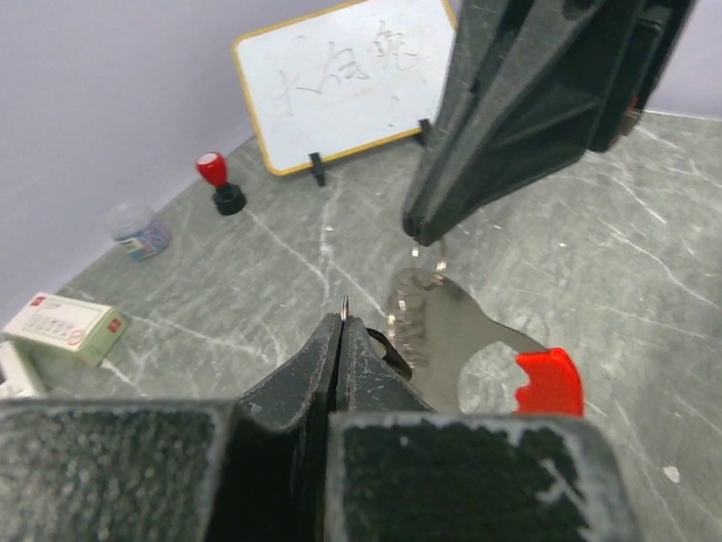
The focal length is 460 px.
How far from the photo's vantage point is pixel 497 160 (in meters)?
0.154

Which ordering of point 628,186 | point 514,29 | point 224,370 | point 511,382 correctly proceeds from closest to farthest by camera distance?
point 514,29
point 511,382
point 224,370
point 628,186

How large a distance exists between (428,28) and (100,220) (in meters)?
0.512

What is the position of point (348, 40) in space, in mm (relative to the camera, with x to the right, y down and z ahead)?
(-17, -311, 617)

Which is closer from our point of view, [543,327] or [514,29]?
[514,29]

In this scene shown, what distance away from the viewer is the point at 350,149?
59.0 cm

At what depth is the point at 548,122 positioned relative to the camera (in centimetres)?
15.3

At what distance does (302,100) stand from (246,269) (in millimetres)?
246

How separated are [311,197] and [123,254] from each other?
0.254 m

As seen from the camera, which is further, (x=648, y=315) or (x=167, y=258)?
(x=167, y=258)

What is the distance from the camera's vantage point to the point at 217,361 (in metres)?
0.440

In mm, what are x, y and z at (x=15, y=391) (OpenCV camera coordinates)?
(-327, 114, 431)

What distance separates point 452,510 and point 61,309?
0.559 metres

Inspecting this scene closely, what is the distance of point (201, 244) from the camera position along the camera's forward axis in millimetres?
569

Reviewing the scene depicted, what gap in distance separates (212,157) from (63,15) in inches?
8.41

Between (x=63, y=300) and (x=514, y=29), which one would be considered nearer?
(x=514, y=29)

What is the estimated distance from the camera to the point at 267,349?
0.437 m

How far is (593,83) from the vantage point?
15.4 centimetres

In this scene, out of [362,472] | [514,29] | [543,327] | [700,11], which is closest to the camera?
[362,472]

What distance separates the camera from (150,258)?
57.3 centimetres

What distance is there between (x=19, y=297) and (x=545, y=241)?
0.621m

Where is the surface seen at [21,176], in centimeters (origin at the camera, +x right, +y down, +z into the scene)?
(-39.1, -10.9, 52.5)

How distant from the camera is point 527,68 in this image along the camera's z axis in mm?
132
